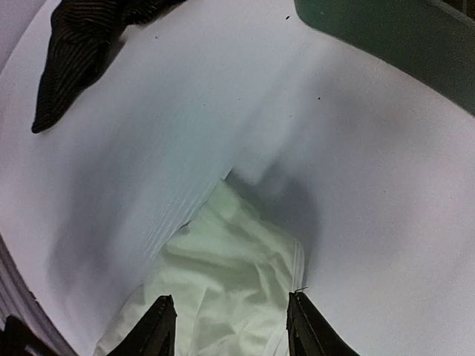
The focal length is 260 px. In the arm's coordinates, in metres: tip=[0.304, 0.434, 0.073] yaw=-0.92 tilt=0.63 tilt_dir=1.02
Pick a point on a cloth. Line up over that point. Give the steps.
Cloth: at (230, 268)
Spot straight below the gripper: (258, 268)
Offset right in the picture: about -0.018 m
Offset up in the picture: about -0.001 m
Picture right, in the arm's axes = (cos(yaw), sin(yaw)) = (cos(-0.92), sin(-0.92)) = (0.606, -0.796)
Picture up, in the arm's axes = (-sin(yaw), cos(yaw)) = (0.796, 0.606)
Move = offset right * picture right + offset up * picture up = -0.018 * (0.606, -0.796) + (-0.001) * (0.796, 0.606) = (-0.012, 0.014) m
Target = tip + move = (0.304, 0.434) + (-0.012, 0.014) = (0.292, 0.448) m
Distance to move = sqrt((-0.012)^2 + 0.014^2) = 0.018 m
Lined up before moving (within 0.02 m)? 0.018 < 0.02, so yes
